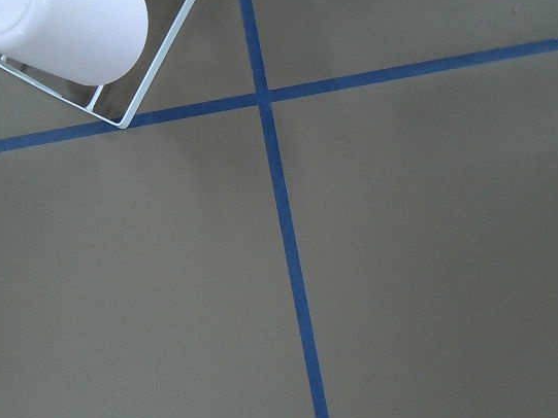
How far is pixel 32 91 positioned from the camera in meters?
0.373

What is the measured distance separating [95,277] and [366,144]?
0.771ft

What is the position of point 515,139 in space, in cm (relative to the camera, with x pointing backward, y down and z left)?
(-37.6, -5.4, -18.4)

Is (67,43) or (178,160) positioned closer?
(67,43)

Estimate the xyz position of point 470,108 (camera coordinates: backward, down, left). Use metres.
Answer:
(-0.377, -0.079, -0.150)

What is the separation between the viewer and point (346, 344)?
37.2cm

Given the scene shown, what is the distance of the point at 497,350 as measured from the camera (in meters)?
0.373

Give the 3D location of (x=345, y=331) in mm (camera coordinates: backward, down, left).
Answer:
(-372, 94, -51)

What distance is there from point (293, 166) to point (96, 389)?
0.757ft

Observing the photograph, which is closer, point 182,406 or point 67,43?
point 67,43

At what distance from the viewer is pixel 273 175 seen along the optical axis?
0.374 metres

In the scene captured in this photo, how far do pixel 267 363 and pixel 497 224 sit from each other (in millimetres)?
208

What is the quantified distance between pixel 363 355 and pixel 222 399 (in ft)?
0.374

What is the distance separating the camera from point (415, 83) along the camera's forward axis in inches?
14.82

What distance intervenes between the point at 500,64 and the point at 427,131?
7.8cm

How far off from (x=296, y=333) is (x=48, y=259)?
201mm

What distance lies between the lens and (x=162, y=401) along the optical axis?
14.54 inches

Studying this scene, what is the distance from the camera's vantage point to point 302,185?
37.4 cm

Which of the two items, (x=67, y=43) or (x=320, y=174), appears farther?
(x=320, y=174)

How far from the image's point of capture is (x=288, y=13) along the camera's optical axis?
0.377m

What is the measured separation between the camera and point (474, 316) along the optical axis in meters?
0.373
